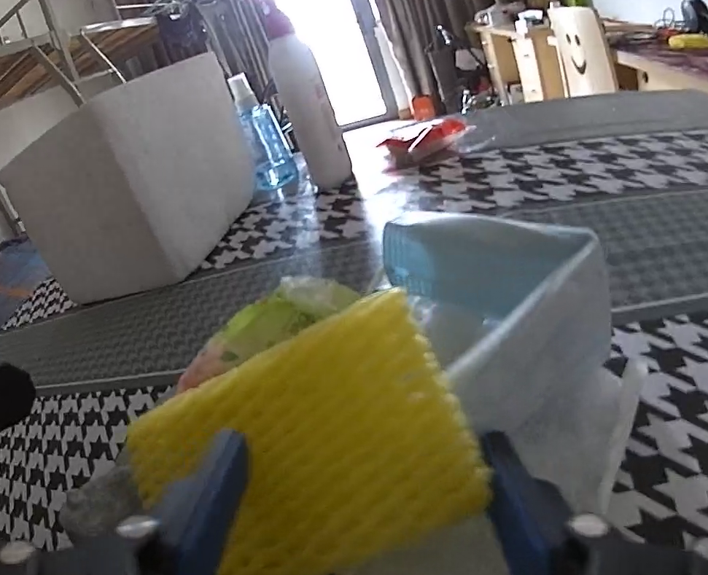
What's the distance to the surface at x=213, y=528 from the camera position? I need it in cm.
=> 7.7
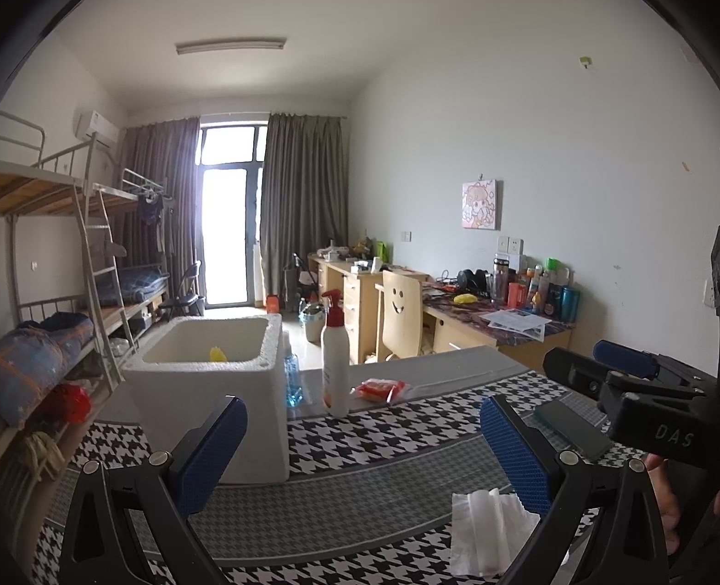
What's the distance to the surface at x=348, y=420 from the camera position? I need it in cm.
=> 40.5
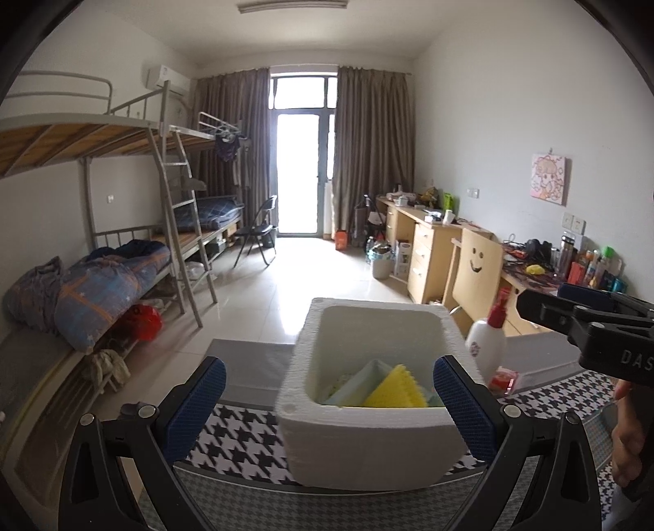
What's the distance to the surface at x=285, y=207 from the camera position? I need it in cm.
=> 364.6
